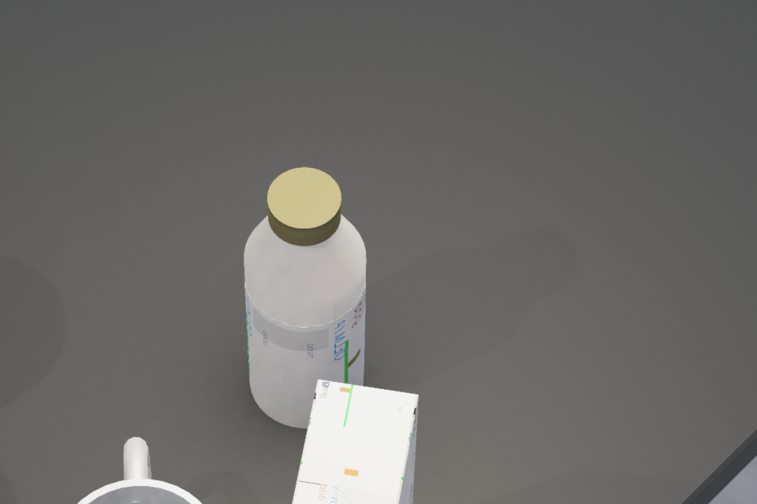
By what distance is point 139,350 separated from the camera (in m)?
1.237

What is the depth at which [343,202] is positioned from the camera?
1283mm

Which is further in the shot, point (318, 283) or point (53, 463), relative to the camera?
point (53, 463)

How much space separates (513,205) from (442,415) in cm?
11.9

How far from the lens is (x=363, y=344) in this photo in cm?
119.4

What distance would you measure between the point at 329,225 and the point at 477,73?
24.1 cm

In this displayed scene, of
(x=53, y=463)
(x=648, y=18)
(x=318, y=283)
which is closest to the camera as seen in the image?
(x=318, y=283)

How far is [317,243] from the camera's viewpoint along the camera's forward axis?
1.112 meters

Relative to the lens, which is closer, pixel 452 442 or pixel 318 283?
pixel 318 283

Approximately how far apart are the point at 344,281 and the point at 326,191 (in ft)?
0.142

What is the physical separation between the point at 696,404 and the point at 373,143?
7.97 inches

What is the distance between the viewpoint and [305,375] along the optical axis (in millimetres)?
1178

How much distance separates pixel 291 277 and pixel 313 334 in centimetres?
3.6

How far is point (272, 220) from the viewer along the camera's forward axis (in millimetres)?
1109

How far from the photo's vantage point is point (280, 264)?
3.685ft

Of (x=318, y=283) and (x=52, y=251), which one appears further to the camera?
(x=52, y=251)

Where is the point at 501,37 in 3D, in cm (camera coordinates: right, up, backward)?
(6.0, 10.5, -133.8)

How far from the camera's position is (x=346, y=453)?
3.394ft

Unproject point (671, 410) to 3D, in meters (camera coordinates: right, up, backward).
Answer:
(0.131, -0.071, -1.224)

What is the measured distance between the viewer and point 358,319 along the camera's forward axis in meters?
1.165

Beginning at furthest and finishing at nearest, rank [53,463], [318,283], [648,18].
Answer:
[648,18]
[53,463]
[318,283]

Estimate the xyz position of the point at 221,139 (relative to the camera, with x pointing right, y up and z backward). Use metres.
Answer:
(-0.075, 0.053, -1.302)

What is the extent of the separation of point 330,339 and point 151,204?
16.2 centimetres
